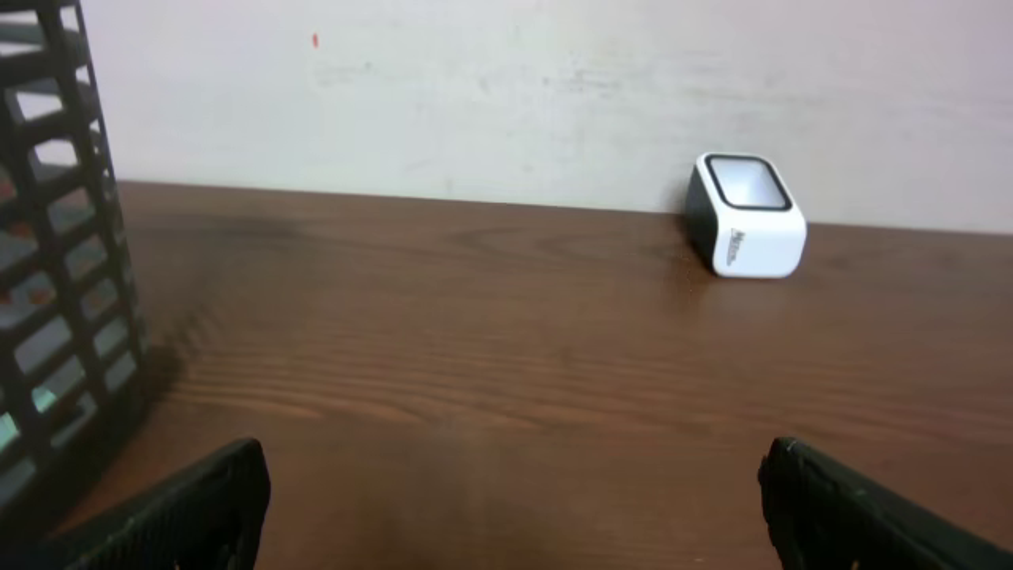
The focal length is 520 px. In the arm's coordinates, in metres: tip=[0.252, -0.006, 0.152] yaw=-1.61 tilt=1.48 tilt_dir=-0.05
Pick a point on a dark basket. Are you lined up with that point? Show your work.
Dark basket: pixel (72, 326)
Spot straight below the gripper: below the image
Error right in the image ~ -0.191 m
Error up in the image ~ 0.121 m
Image right, in the arm's axes = (cos(yaw), sin(yaw)) = (cos(-1.61), sin(-1.61)) = (-0.039, -0.999)
Image up, in the arm's axes = (-sin(yaw), cos(yaw)) = (0.999, -0.039)
Move = error right * image right + error up * image up = -0.191 * (-0.039, -0.999) + 0.121 * (0.999, -0.039) = (0.128, 0.186) m
Goal = tip + move = (0.252, -0.006) + (0.128, 0.186) = (0.380, 0.180) m
Length of the move = sqrt(0.128**2 + 0.186**2) = 0.226 m
Lined up (within 0.02 m)? 0.226 >= 0.02, so no
